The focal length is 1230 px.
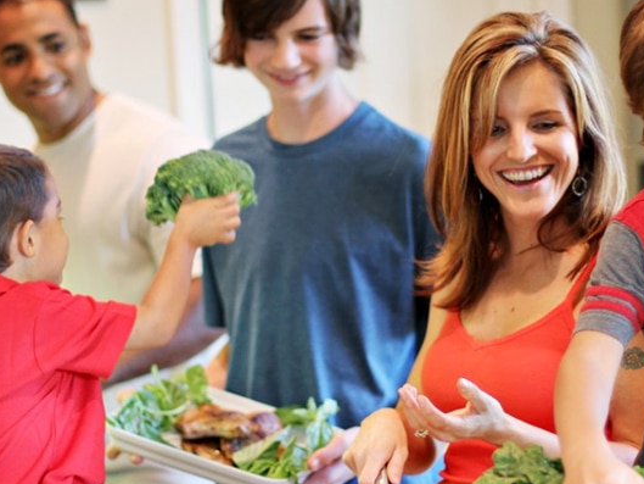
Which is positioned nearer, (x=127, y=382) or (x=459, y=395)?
(x=459, y=395)

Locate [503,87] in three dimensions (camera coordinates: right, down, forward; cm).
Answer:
(22, -19, 151)

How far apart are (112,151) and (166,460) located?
0.67 m

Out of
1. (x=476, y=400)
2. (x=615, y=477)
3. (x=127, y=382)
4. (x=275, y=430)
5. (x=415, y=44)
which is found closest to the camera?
(x=615, y=477)

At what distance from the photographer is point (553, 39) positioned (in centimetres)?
155

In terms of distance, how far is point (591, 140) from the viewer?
5.06 ft

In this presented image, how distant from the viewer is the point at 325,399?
1.95 meters

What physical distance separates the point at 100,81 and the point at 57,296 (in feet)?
5.34

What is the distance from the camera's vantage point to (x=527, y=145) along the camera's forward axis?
1.49m

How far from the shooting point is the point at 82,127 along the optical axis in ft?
7.75

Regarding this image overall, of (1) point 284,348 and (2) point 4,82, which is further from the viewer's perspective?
(2) point 4,82

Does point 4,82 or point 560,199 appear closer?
point 560,199

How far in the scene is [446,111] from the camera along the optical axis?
1.58m

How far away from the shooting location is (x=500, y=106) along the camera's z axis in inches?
59.9

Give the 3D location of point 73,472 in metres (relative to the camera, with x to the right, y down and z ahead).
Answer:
(-0.31, 0.29, 1.56)

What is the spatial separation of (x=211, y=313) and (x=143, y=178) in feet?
0.95

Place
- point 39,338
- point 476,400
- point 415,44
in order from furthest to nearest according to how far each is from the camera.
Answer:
point 415,44
point 39,338
point 476,400

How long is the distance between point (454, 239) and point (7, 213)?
0.59m

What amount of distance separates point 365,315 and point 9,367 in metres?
0.59

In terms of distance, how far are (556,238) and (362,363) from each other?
47cm

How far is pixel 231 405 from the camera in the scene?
78.4 inches

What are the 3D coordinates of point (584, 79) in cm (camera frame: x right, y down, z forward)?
(33, -20, 153)

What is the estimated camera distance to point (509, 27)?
156 cm
